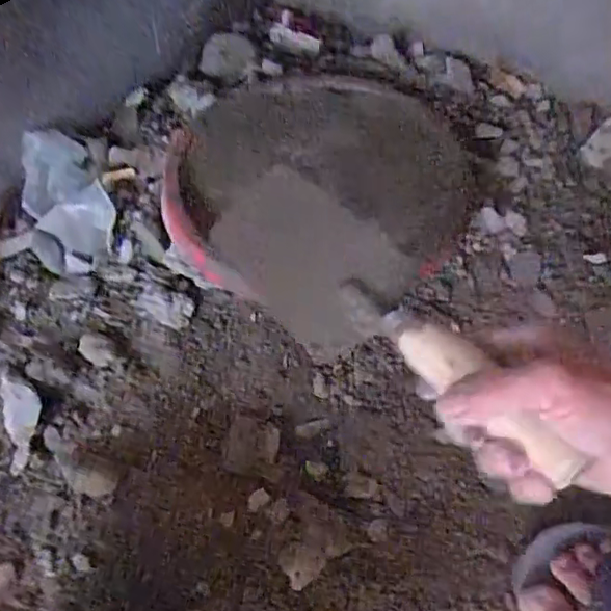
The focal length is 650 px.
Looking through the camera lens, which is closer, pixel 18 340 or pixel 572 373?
pixel 572 373

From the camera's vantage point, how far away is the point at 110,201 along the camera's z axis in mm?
660

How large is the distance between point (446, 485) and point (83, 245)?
415mm

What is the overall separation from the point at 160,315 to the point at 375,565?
29.3cm

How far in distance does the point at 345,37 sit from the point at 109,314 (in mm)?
448

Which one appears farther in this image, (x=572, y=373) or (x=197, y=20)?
(x=197, y=20)

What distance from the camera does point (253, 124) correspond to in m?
0.669

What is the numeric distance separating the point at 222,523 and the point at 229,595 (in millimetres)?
55

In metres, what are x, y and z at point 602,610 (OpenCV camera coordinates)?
(0.213, 0.219, 0.464)

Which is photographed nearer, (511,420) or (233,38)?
(511,420)

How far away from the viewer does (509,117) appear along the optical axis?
28.26 inches

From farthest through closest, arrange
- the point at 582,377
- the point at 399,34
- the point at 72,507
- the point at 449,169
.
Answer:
the point at 399,34 → the point at 449,169 → the point at 72,507 → the point at 582,377

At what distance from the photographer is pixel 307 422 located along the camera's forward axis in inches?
22.24

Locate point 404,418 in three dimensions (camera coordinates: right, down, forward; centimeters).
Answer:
(8.7, 9.8, 56.5)

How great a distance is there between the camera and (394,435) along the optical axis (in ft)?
1.832

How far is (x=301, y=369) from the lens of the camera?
0.583 m

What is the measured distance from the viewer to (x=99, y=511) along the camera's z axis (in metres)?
0.549

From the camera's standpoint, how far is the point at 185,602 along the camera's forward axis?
20.22 inches

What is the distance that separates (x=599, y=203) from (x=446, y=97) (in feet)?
0.666

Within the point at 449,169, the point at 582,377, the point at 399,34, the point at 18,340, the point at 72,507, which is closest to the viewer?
the point at 582,377

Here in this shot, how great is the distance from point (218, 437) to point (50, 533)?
0.160 m

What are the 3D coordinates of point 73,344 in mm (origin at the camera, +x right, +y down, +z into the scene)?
(-219, 37, 610)

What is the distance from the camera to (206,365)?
60.2 cm
